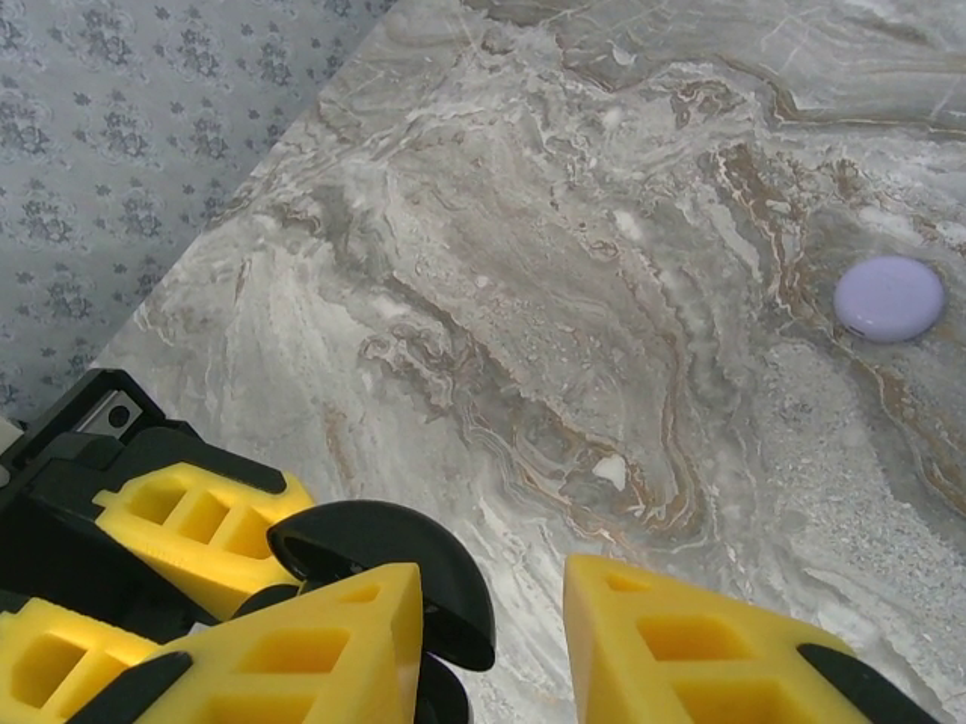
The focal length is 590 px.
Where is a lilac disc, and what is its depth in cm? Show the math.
Pixel: (889, 296)
Endpoints: (889, 255), (889, 343)
Span in pixels = 343 - 255 = 88 px
True span ≈ 4.9 cm
Depth = focal length · true span / span in pixels = 590 · 4.9 / 88 = 32.9 cm
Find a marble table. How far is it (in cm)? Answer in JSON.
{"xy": [574, 302], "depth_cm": 40.9}
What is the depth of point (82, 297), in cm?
62.3
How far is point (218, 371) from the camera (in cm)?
52.2
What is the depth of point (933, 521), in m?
0.276
